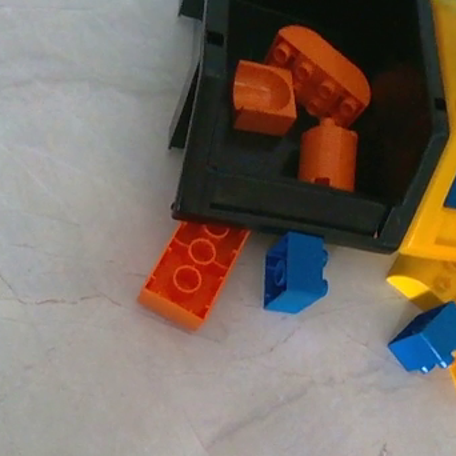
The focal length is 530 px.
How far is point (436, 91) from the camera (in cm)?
25.2
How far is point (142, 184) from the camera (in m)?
0.268
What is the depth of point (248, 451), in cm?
24.9
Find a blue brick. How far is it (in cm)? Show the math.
Location: (295, 286)
Edge pixels: (296, 232), (296, 312)
Apparent size = 312 − 232 = 80 px
Physical size ≈ 4.1 cm
Depth = focal length × physical size ÷ apparent size = 530 × 4.1 ÷ 80 = 27.2 cm
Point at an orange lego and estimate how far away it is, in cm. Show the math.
Location: (186, 283)
Edge pixels: (166, 318), (214, 224)
Apparent size = √((214 − 166)² + (318 − 224)²) = 106 px
Physical size ≈ 5.1 cm
Depth = focal length × physical size ÷ apparent size = 530 × 5.1 ÷ 106 = 25.5 cm
